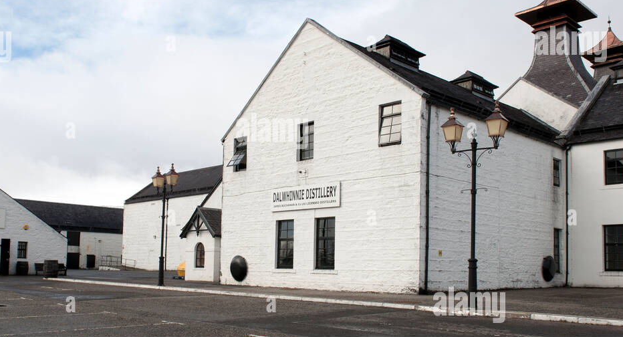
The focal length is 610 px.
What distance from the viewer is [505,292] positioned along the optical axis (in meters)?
20.7

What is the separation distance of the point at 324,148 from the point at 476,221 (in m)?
5.86

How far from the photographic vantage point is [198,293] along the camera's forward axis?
18.9 m

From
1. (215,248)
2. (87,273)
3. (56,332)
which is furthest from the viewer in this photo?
(87,273)

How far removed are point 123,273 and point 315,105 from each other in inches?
969

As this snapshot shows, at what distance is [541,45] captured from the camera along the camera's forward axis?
1407 inches

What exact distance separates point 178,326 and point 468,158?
545 inches

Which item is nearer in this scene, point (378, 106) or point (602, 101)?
point (378, 106)

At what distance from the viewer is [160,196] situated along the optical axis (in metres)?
54.2

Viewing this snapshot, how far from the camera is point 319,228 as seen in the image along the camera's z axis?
72.9ft

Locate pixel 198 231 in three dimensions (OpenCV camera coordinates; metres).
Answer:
(-5.46, 3.03, 29.22)

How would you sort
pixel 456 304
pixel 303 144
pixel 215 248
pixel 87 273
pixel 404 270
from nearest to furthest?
pixel 456 304, pixel 404 270, pixel 303 144, pixel 215 248, pixel 87 273

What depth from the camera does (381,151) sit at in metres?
20.5

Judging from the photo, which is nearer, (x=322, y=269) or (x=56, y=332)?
(x=56, y=332)

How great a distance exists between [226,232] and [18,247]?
60.2 ft

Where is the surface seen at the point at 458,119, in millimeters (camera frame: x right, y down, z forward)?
(5052, -1693, 21296)

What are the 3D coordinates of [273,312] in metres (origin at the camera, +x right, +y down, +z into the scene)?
(-0.81, 3.02, 12.78)

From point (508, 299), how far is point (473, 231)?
371 centimetres

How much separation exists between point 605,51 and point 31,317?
43.2 metres

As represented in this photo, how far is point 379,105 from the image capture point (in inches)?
820

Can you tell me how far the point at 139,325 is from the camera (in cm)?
977

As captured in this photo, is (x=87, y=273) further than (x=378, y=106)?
Yes

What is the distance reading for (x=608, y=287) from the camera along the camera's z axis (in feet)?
83.2
